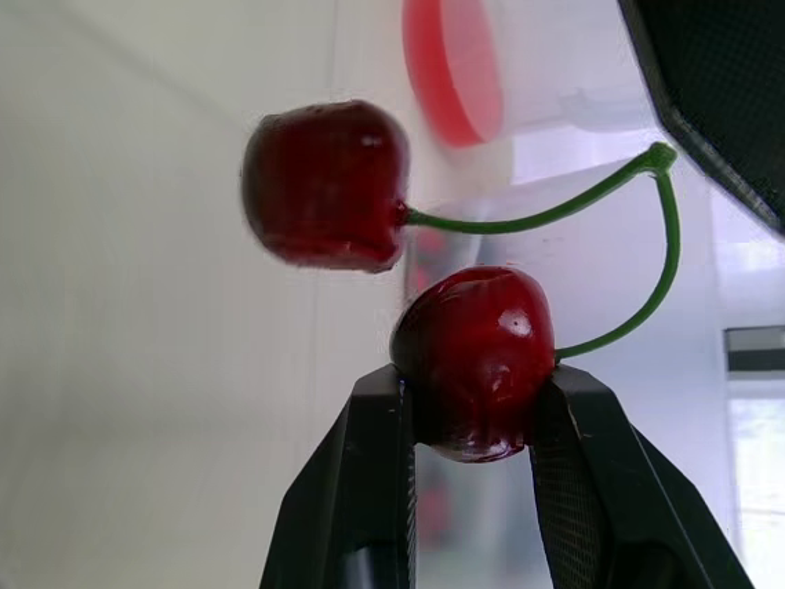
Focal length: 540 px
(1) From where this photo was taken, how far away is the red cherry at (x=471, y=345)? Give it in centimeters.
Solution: 8.5 centimeters.
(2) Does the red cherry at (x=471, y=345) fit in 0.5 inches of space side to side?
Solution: No.
